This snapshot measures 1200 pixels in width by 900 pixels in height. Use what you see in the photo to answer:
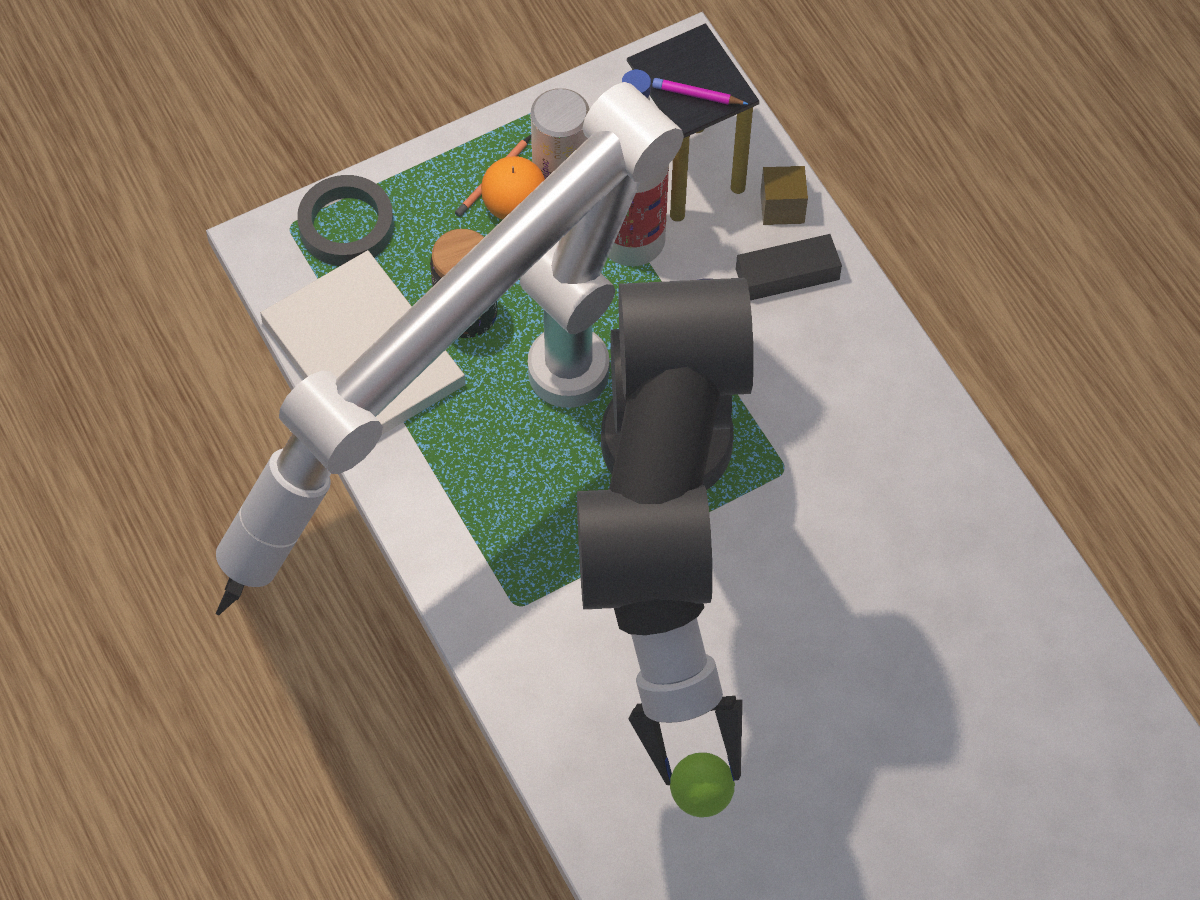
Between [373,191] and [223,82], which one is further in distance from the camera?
[223,82]

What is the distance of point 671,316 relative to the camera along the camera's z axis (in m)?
2.376

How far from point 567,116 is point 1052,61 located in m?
1.423

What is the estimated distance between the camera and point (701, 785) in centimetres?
245.0

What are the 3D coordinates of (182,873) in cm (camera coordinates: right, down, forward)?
(-55.5, 56.3, 344.0)

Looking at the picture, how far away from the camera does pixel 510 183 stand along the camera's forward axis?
114.10 inches

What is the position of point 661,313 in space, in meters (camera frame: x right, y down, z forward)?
(0.056, -0.125, 2.378)

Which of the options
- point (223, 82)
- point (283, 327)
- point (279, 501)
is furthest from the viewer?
point (223, 82)

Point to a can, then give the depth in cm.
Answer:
(556, 127), 286.7 cm

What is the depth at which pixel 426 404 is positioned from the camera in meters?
2.832

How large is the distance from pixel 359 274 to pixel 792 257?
0.485 meters

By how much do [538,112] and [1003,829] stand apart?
3.059ft

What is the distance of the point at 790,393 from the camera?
9.353 ft

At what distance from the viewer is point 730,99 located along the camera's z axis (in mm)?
2804

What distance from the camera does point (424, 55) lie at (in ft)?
13.328

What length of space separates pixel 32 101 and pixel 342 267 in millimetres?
1313

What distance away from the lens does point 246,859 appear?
345.0 cm

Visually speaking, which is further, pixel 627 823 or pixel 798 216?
pixel 798 216
